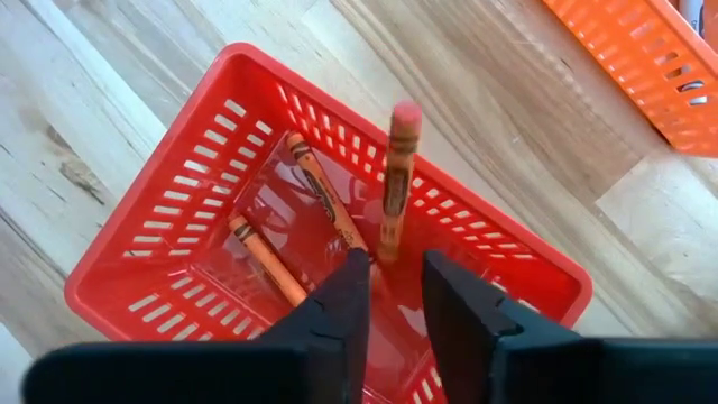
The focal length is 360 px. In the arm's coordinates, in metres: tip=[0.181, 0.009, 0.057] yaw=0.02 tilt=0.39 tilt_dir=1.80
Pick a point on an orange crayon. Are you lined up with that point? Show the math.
Orange crayon: pixel (240, 228)
Where the gripper would land: (400, 243)
Offset right in the image ≈ -0.077 m
Offset up in the image ≈ 0.007 m
Image right, in the arm's axes = (cos(yaw), sin(yaw)) = (cos(0.02), sin(0.02)) = (1.000, 0.020)
Image up, in the arm's axes = (-sin(yaw), cos(yaw)) = (-0.020, 1.000)
Move = offset right × image right + offset up × image up = -0.077 × (1.000, 0.020) + 0.007 × (-0.020, 1.000) = (-0.077, 0.005) m
Goal = tip + move = (0.181, 0.009) + (-0.077, 0.005) = (0.104, 0.014) m
Length of the move = √((-0.077)² + 0.005²) = 0.077 m
Lined up (within 0.02 m)? 0.077 ≥ 0.02, so no
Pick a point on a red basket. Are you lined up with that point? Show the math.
Red basket: pixel (168, 284)
Where the gripper would land: (400, 243)
Offset right in the image ≈ -0.103 m
Offset up in the image ≈ -0.018 m
Image right, in the arm's axes = (cos(yaw), sin(yaw)) = (cos(0.02), sin(0.02)) = (1.000, 0.020)
Image up, in the arm's axes = (-sin(yaw), cos(yaw)) = (-0.020, 1.000)
Move = offset right × image right + offset up × image up = -0.103 × (1.000, 0.020) + (-0.018) × (-0.020, 1.000) = (-0.103, -0.020) m
Goal = tip + move = (0.181, 0.009) + (-0.103, -0.020) = (0.078, -0.011) m
Length of the move = √((-0.103)² + (-0.020)²) = 0.105 m
Lined up (within 0.02 m)? 0.105 ≥ 0.02, so no
